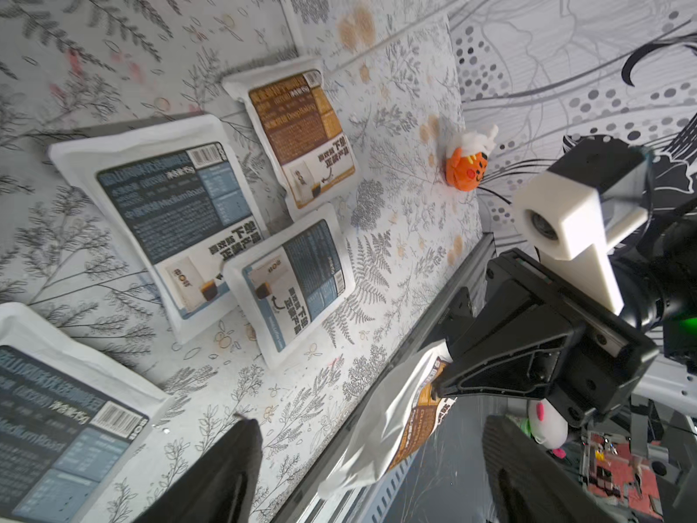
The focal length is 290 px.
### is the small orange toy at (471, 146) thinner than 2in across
No.

